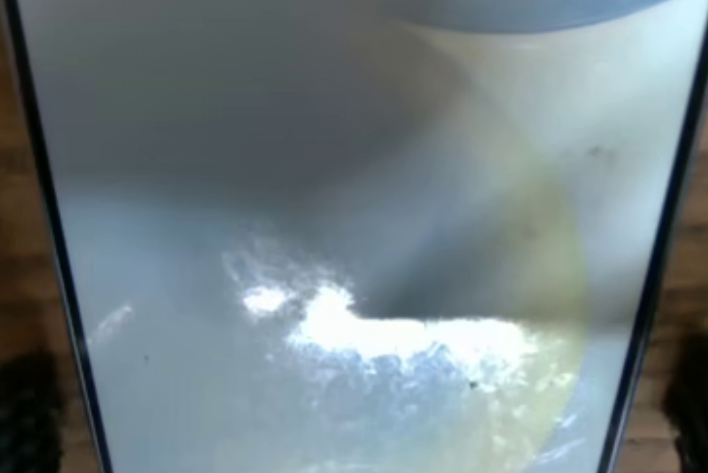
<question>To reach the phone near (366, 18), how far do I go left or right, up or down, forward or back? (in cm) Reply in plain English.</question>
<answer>To get to the phone: 0.3 cm to the right, 5.6 cm up and 0.0 cm back.</answer>
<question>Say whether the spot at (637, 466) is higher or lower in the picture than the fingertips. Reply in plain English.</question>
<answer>In the picture, the spot at (637, 466) appears lower than the fingertips.</answer>
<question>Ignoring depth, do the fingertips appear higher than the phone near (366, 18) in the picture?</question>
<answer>No.</answer>
